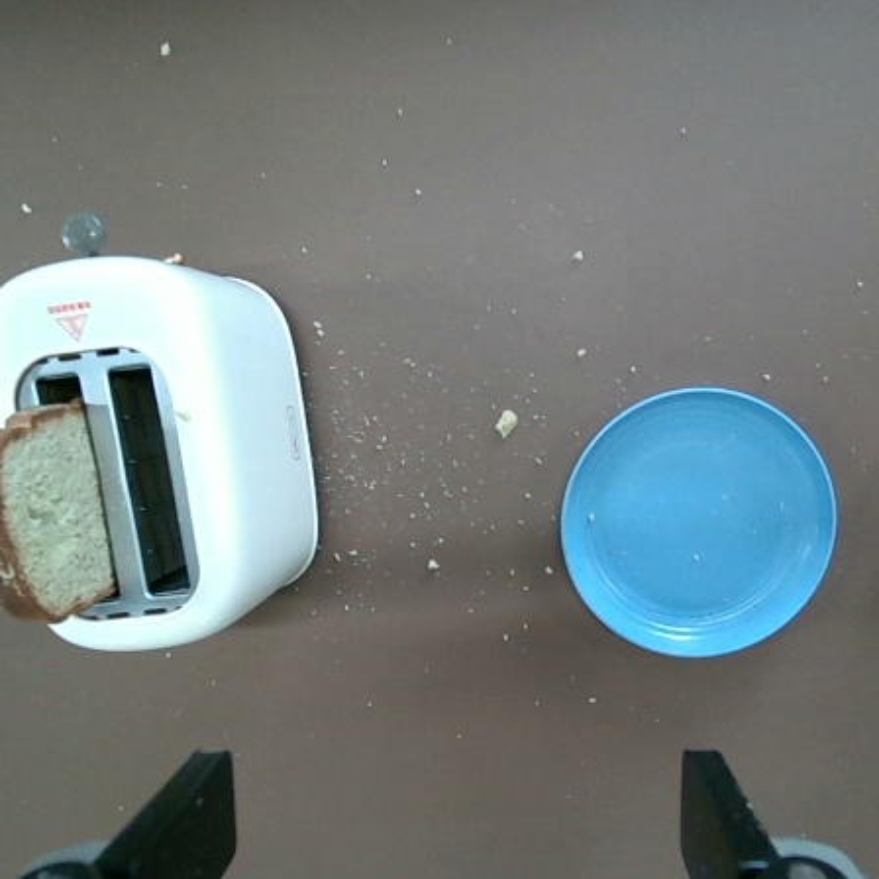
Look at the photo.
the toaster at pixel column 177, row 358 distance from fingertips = 13 in
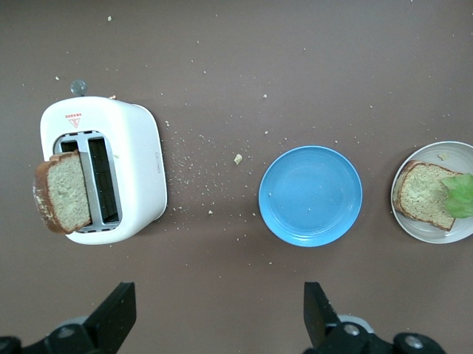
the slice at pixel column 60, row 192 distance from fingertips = 12 in
